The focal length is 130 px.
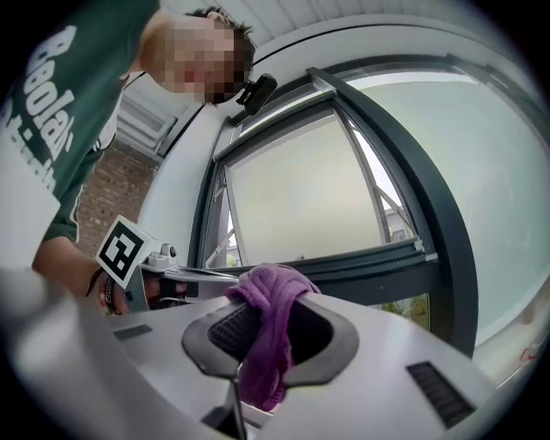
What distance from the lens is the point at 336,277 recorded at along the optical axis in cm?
26.8

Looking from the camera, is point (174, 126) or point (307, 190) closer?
point (307, 190)

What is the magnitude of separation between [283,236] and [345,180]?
1.299 feet

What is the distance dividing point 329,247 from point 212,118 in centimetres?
138.5

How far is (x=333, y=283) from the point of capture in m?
0.28

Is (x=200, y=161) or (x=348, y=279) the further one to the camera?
(x=200, y=161)

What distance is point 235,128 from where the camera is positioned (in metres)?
1.13

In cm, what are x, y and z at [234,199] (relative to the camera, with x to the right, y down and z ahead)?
(-26.9, -15.3, 84.0)

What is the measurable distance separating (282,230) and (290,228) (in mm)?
48

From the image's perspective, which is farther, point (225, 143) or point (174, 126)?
point (174, 126)

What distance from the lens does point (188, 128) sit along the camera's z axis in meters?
0.69

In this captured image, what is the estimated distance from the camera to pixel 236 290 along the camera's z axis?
8.6 centimetres

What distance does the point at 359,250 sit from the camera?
264mm

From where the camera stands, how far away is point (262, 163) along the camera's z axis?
77.4 centimetres

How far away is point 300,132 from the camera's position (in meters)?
0.64

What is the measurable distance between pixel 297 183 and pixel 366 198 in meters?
0.33

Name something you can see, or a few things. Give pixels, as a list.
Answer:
- green shirt [52, 82]

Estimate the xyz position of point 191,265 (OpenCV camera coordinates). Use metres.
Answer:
(-0.402, 0.205, 0.550)
